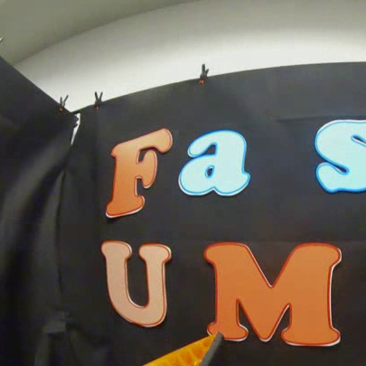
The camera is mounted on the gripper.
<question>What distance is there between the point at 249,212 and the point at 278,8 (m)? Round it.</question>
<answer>1.51 m.</answer>
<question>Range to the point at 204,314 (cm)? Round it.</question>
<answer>69 cm.</answer>
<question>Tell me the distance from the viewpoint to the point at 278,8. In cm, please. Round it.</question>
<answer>143 cm.</answer>
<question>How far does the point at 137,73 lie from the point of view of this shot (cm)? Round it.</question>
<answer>155 cm.</answer>
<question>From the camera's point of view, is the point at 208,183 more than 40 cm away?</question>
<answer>Yes.</answer>
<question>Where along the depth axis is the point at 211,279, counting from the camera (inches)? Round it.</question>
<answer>27 in.</answer>
